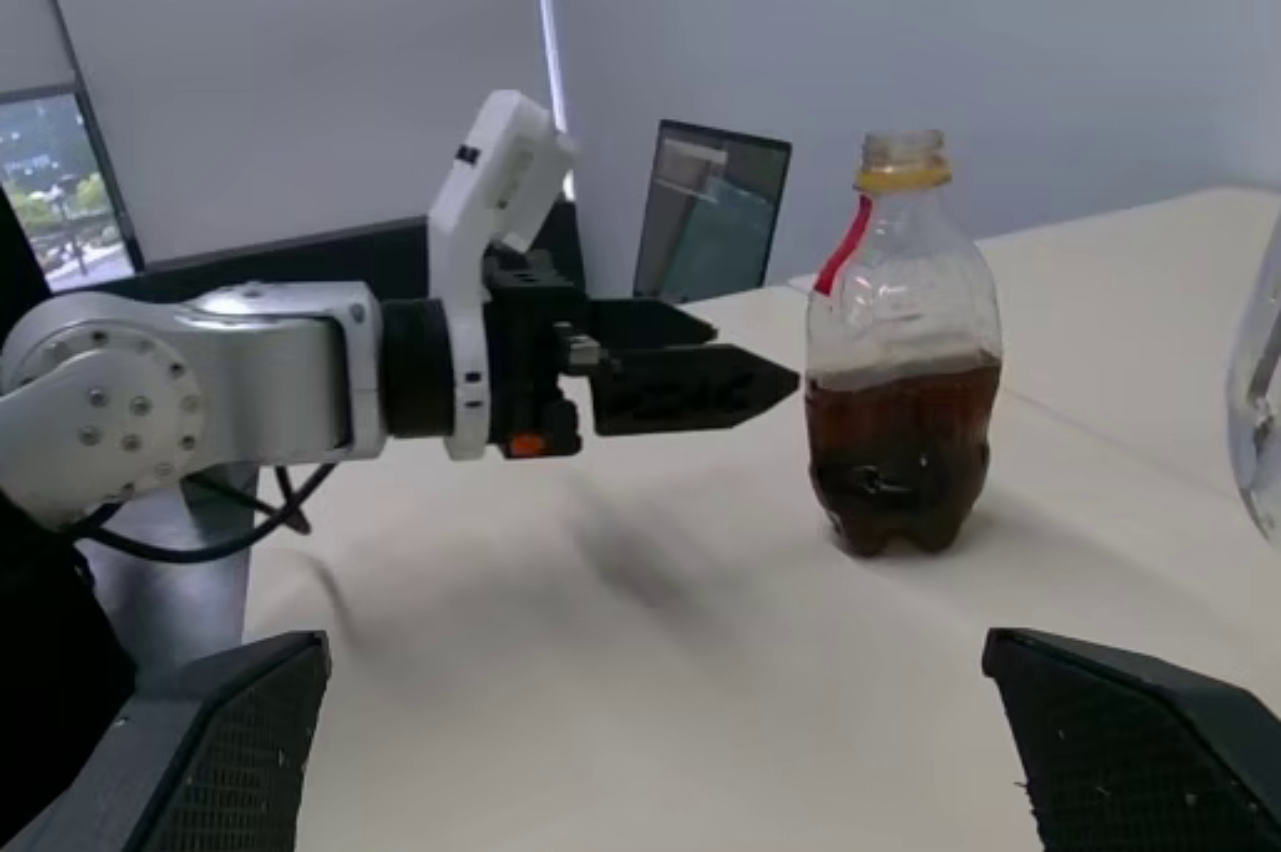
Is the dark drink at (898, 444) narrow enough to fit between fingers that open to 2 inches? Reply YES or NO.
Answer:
NO
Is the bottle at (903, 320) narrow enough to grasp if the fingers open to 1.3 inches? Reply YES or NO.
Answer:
NO
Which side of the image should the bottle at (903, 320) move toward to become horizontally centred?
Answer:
left
